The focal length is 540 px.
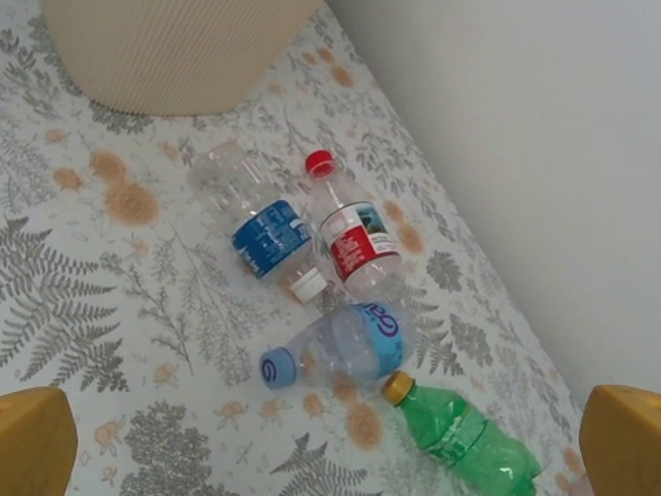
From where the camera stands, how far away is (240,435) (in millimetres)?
435

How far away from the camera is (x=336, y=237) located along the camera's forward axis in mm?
544

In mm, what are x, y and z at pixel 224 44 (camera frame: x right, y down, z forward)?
(-94, -181, 469)

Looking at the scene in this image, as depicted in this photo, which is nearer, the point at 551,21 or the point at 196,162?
the point at 196,162

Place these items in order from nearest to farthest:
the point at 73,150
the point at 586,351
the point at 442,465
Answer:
the point at 73,150 < the point at 442,465 < the point at 586,351

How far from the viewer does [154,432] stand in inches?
15.72

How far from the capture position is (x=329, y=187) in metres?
0.600

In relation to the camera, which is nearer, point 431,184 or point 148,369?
point 148,369

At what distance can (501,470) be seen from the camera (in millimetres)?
498

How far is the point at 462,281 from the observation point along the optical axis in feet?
2.268

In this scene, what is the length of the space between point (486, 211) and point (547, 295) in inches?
5.67

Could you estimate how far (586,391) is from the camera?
2.476 ft

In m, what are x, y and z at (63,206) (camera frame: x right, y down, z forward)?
(-0.220, -0.035, 0.439)

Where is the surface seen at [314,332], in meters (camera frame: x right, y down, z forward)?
(-0.015, 0.077, 0.503)

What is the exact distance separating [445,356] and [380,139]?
308 mm

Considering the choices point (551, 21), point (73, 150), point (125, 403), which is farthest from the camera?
point (551, 21)

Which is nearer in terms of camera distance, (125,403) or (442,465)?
(125,403)

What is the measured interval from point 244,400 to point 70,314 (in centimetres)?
15.3

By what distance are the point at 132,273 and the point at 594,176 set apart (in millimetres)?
558

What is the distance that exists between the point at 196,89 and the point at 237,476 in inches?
13.71

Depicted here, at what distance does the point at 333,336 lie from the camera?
0.507 meters

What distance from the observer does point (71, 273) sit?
41.8 cm

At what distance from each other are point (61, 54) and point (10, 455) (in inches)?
19.97
